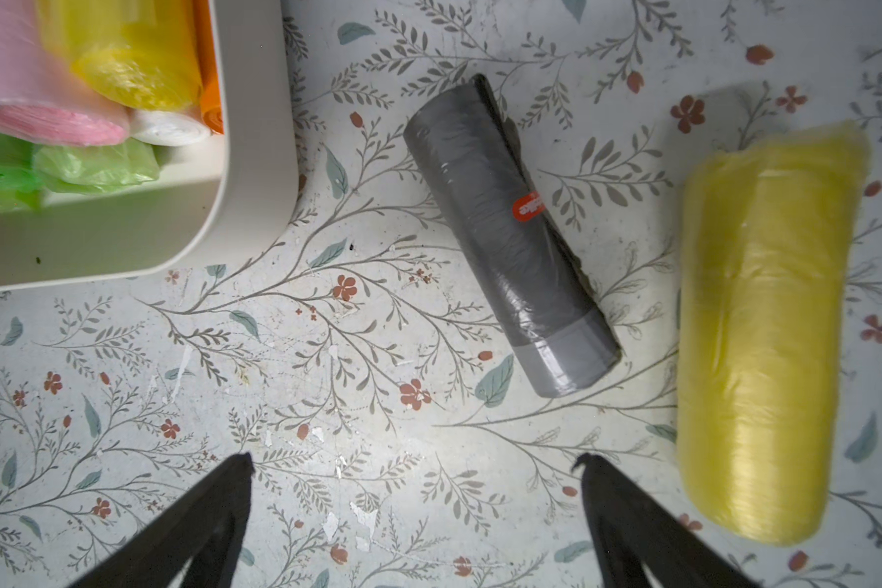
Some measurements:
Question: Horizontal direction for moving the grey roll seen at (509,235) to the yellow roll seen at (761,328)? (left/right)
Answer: Right

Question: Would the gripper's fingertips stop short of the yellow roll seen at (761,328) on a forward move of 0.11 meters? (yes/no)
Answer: No

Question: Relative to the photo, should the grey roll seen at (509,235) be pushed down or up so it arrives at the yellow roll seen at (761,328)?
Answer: Down

